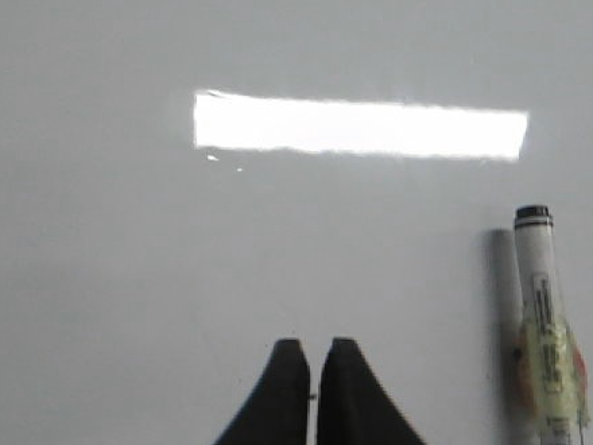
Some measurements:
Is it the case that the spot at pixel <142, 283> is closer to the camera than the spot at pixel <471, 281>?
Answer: Yes
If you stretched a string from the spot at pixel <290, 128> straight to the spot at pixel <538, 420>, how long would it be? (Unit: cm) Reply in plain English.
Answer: roughly 14.1 centimeters
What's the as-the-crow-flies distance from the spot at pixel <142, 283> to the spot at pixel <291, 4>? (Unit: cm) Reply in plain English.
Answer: Approximately 12.6 centimeters.
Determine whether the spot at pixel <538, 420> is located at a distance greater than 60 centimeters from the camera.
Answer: No
